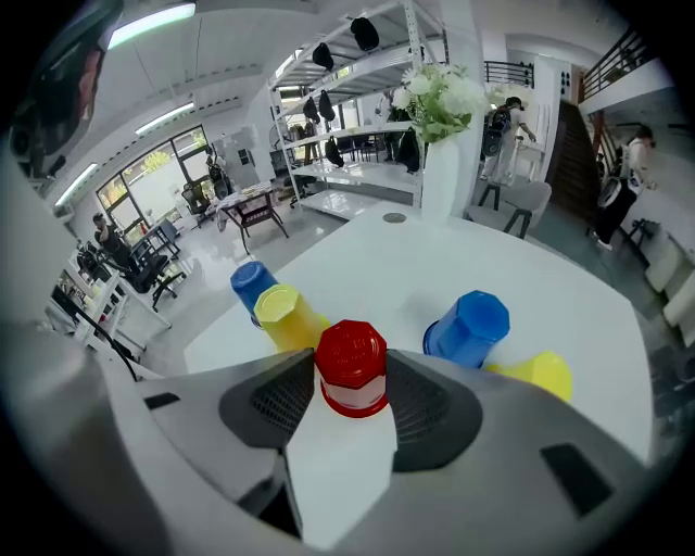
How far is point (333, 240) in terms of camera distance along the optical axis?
352 millimetres

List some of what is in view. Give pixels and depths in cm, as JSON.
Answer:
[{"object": "red cup", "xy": [350, 364], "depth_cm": 9.2}]

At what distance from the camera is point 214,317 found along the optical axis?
124.4 centimetres

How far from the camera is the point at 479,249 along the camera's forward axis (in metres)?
0.28

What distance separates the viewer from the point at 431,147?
0.825ft

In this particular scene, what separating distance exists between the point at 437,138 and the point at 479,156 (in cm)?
140.7

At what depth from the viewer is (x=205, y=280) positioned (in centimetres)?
163.9

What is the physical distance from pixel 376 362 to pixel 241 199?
1.96 m

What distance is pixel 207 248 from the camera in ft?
7.40

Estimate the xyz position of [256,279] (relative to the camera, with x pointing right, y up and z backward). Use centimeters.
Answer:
(-10.9, -0.8, -17.4)

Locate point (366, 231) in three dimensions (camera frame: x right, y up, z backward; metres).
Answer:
(0.034, 0.092, -0.362)

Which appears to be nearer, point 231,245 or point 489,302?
point 489,302

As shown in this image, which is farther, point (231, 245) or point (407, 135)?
point (231, 245)

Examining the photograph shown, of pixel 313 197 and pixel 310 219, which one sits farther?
pixel 313 197

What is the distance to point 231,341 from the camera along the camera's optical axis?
20.2 centimetres

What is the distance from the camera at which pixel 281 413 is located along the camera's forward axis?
63mm

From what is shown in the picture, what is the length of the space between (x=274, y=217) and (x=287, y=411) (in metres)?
2.11

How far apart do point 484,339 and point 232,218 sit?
214.5 centimetres
